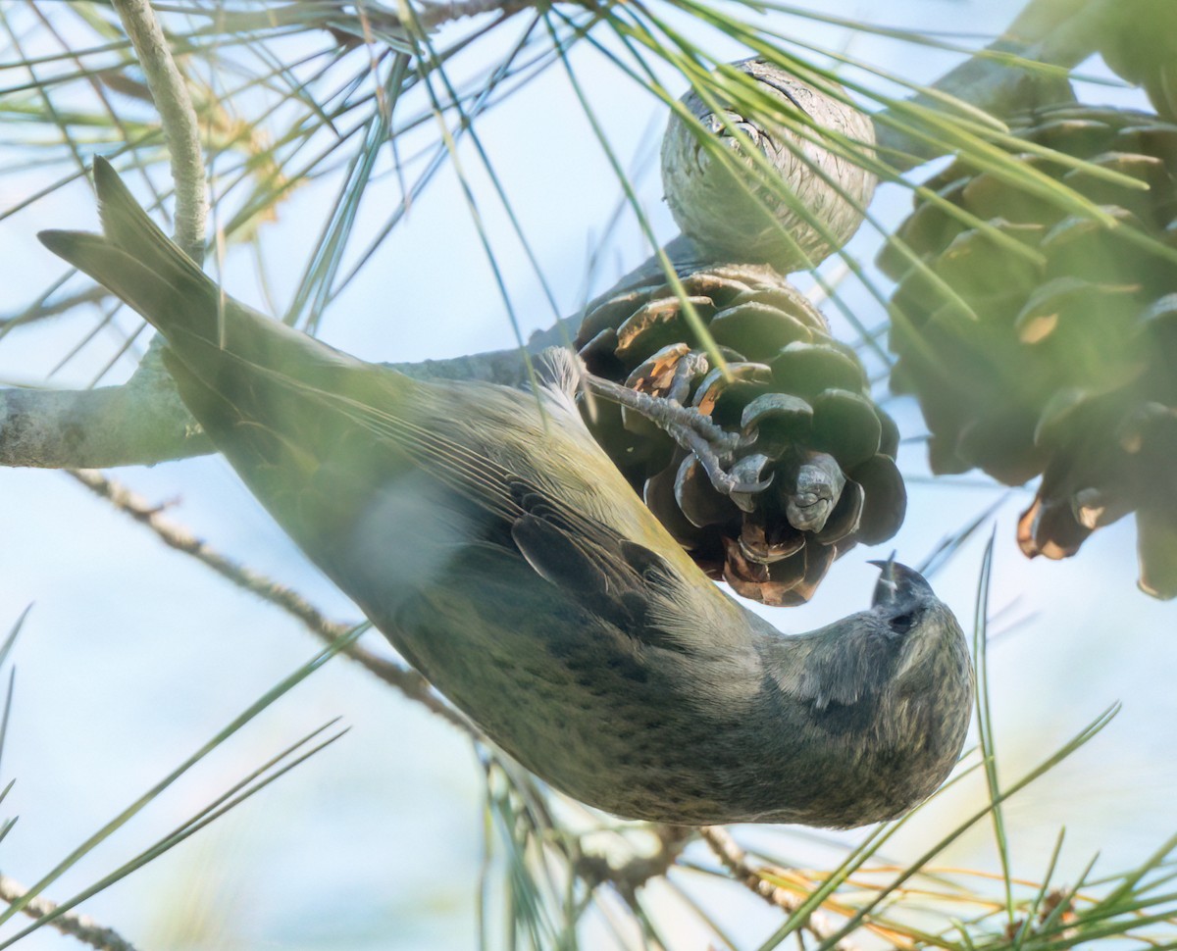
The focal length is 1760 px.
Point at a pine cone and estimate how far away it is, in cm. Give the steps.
Pixel: (751, 401)
Endpoints: (640, 286), (843, 552)
Span in the image = √((843 - 640)² + (552 - 286)²) = 335 px
Actual span ≈ 4.9 cm
Distance from the camera = focal length · actual span / span in the image = 1760 · 4.9 / 335 = 25.7 cm
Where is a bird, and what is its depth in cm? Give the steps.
Pixel: (546, 575)
Endpoints: (37, 235), (920, 800)
Span in the image = √((920 - 37)² + (800 - 235)²) = 1048 px
Actual span ≈ 15.6 cm
Distance from the camera = focal length · actual span / span in the image = 1760 · 15.6 / 1048 = 26.2 cm
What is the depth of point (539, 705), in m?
0.255
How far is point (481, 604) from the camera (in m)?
0.260
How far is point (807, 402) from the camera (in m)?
0.253
